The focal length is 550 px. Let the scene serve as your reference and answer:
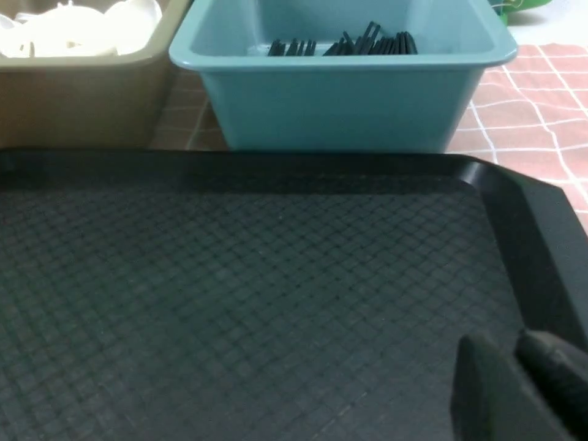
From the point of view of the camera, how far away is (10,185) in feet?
1.382

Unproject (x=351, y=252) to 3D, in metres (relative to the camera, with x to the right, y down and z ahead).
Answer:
(0.036, 0.020, 0.344)

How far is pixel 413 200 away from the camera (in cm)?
38.5

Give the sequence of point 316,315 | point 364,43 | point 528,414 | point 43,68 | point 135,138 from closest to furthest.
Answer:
1. point 528,414
2. point 316,315
3. point 43,68
4. point 135,138
5. point 364,43

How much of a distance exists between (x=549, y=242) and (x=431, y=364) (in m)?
0.096

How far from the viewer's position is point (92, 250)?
0.357 m

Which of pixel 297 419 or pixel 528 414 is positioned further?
pixel 297 419

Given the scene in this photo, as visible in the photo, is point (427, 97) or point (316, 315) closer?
point (316, 315)

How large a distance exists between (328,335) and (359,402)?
4.3 centimetres

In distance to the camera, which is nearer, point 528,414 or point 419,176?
point 528,414

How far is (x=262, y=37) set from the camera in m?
0.624

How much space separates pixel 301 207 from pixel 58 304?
16.4 cm

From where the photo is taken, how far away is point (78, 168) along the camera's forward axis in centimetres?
42.7

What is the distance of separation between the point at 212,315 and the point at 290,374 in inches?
2.36

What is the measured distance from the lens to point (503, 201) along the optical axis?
0.359m

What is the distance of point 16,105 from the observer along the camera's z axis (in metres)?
0.404

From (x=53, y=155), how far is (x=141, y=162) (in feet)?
0.228

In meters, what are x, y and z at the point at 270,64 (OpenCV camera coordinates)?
(-0.015, -0.100, 0.360)

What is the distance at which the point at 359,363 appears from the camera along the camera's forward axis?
0.277 meters

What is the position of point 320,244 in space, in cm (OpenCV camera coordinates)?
(1.7, 1.5, 35.2)

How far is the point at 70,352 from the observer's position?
0.291m

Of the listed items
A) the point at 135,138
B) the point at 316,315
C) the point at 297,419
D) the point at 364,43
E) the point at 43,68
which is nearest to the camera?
the point at 297,419

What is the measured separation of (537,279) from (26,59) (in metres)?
0.346
